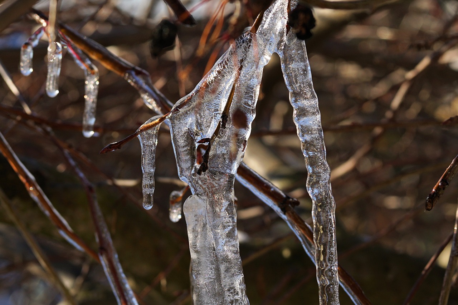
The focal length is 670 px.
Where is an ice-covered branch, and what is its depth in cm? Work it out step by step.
Location: (104, 241)
Edges: (56, 143), (127, 303)
Apparent span = √((127 - 56)² + (303 - 143)²) = 175 px
True span ≈ 10.9 cm
Distance from the camera = focal length · true span / apparent span = 670 · 10.9 / 175 = 41.7 cm
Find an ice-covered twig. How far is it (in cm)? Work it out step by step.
Location: (142, 86)
Edges: (34, 11), (362, 301)
Apparent span = √((362 - 34)² + (301 - 11)²) = 438 px
True span ≈ 27.5 cm
Distance from the camera = focal length · true span / apparent span = 670 · 27.5 / 438 = 42.1 cm
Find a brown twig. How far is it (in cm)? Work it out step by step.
Location: (167, 107)
Edges: (34, 11), (369, 301)
Apparent span = √((369 - 34)² + (301 - 11)²) = 443 px
True span ≈ 26.9 cm
Distance from the camera = focal length · true span / apparent span = 670 · 26.9 / 443 = 40.7 cm
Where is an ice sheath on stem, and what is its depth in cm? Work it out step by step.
Location: (313, 163)
Edges: (291, 31), (335, 302)
Apparent span = √((335 - 291)² + (302 - 31)²) = 275 px
True span ≈ 14.2 cm
Distance from the camera = focal length · true span / apparent span = 670 · 14.2 / 275 = 34.6 cm
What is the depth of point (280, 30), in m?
0.342
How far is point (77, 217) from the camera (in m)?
0.553
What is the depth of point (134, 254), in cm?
57.6
